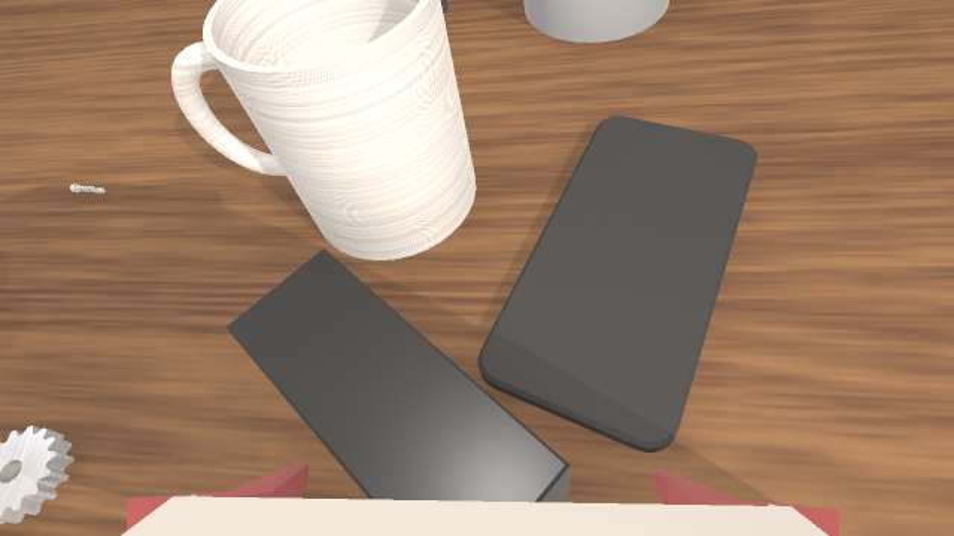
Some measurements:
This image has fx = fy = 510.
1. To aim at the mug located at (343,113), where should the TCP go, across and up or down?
Left: 4.4 centimetres; up: 11.0 centimetres
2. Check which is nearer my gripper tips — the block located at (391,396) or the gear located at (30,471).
The block
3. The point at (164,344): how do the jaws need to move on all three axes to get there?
Left: 13.7 centimetres; up: 2.7 centimetres; forward: 7.1 centimetres
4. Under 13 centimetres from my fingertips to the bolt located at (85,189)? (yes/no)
No
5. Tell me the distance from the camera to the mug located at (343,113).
16.5 centimetres
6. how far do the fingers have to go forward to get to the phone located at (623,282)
5.1 centimetres
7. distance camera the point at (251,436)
19.3 centimetres
